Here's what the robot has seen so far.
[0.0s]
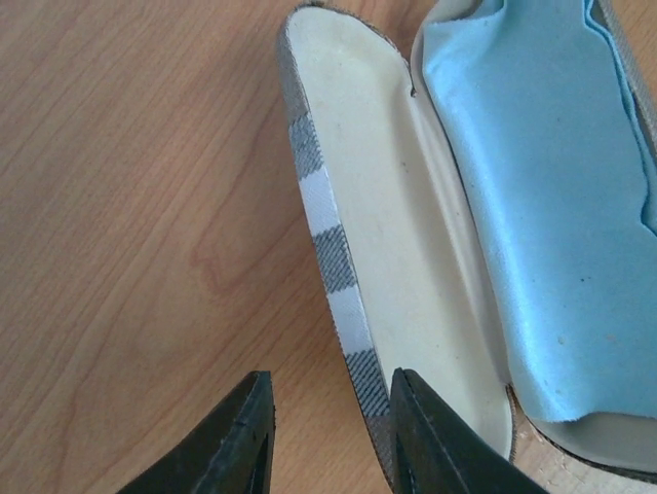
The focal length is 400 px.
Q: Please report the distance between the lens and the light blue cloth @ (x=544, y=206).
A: 0.129 m.
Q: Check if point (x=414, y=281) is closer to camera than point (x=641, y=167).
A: No.
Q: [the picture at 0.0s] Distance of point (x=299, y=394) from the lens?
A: 0.151 m.
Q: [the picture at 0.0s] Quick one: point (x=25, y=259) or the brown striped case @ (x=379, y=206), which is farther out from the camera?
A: Point (x=25, y=259).
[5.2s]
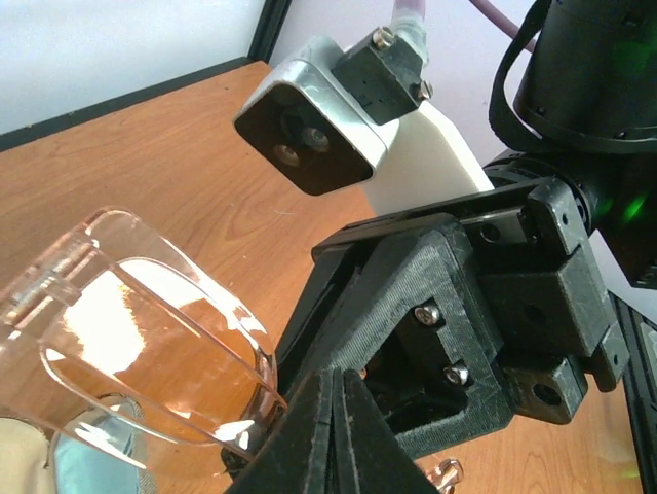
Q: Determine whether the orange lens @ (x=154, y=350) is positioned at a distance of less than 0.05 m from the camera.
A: No.
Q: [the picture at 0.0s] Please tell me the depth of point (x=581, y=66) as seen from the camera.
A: 0.110 m.
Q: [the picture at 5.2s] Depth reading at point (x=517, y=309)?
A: 0.116 m.
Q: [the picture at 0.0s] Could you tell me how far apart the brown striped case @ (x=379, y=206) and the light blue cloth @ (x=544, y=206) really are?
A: 0.053 m.
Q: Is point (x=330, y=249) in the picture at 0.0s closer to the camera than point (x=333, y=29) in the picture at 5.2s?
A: Yes.
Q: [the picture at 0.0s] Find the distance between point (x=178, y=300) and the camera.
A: 0.160 m.
